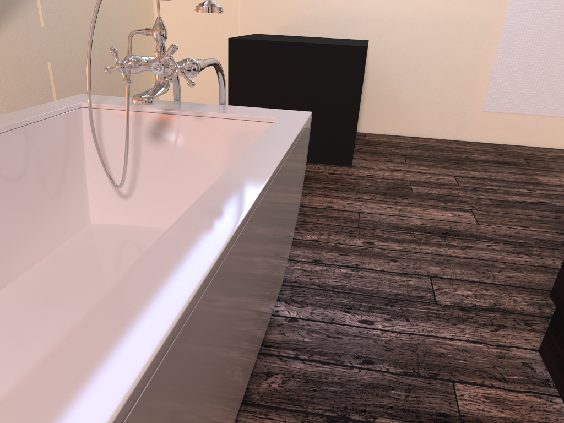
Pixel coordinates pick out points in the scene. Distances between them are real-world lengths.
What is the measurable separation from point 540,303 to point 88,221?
1.64 m

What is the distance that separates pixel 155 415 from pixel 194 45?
4231 mm

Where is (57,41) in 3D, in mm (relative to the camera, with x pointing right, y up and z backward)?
(-1357, 1143, -2945)

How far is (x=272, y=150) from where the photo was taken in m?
1.11

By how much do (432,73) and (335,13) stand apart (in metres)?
0.94

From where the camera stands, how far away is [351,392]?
1.36 meters

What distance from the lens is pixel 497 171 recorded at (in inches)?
134

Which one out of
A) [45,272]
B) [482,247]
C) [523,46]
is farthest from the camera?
[523,46]

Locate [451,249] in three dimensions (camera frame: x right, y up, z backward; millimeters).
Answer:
(767, -85, -2211)

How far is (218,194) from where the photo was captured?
835mm

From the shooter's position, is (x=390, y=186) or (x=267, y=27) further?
(x=267, y=27)

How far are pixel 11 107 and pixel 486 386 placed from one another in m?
2.62

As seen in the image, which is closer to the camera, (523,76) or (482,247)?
(482,247)

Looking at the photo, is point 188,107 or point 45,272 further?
point 188,107

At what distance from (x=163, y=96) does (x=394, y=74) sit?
2069 millimetres

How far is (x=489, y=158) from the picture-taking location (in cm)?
371

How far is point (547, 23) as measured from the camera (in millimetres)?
3732

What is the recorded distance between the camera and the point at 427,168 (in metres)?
3.38

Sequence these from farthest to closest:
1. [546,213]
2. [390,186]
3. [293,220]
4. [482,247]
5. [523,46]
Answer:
1. [523,46]
2. [390,186]
3. [546,213]
4. [482,247]
5. [293,220]

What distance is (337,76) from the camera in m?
3.10

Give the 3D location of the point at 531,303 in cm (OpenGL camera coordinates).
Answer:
(93, -27, -183)

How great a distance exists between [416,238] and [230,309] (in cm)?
171

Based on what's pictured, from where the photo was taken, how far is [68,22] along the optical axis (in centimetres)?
303
